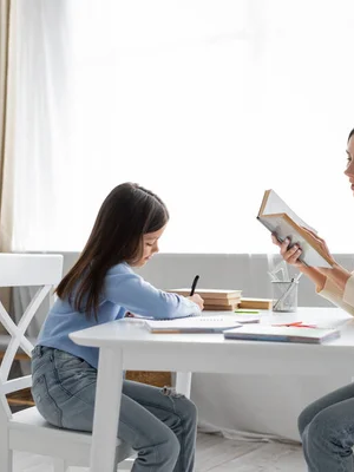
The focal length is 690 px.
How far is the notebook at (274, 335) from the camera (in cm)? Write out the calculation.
Edges: (224, 331), (338, 336)
Real size ~ 20.7 cm
Size in the image = sqrt((338 - 224)**2 + (336 - 331)**2) = 114 px
Distance = focal length * real size / size in the image = 690 * 20.7 / 114 = 125.3 cm
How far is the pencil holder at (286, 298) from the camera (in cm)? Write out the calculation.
Edges: (285, 281), (285, 312)
Real size ~ 8.4 cm
Size in the image = 312 - 281 = 31 px
Distance = focal length * real size / size in the image = 690 * 8.4 / 31 = 187.0 cm
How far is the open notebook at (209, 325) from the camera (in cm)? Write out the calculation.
Edges: (148, 328), (259, 322)
Real size ~ 22.5 cm
Size in the image = sqrt((259 - 148)**2 + (328 - 322)**2) = 111 px
Distance = focal length * real size / size in the image = 690 * 22.5 / 111 = 139.9 cm
